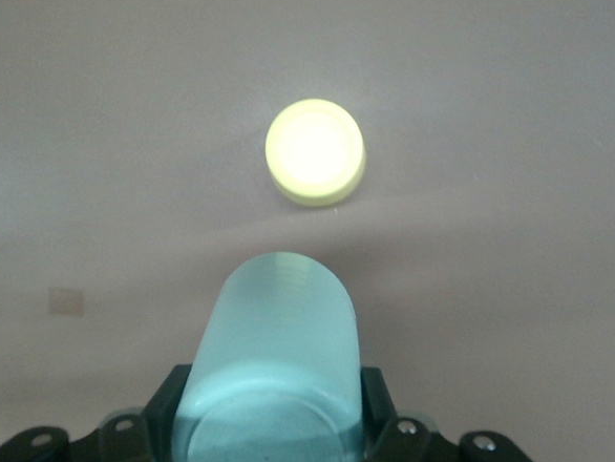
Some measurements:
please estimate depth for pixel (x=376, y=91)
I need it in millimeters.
309 mm
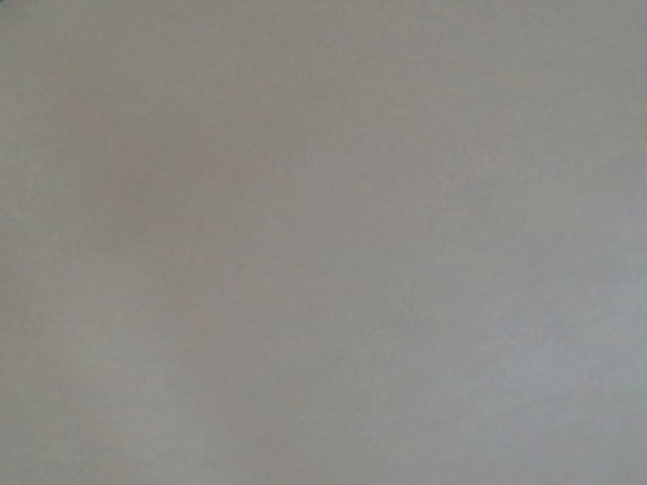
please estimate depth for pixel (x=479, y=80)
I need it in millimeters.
453 mm
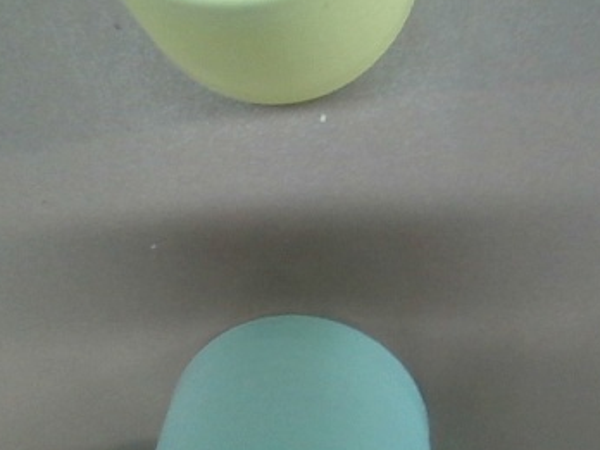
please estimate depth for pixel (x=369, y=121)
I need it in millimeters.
178 mm
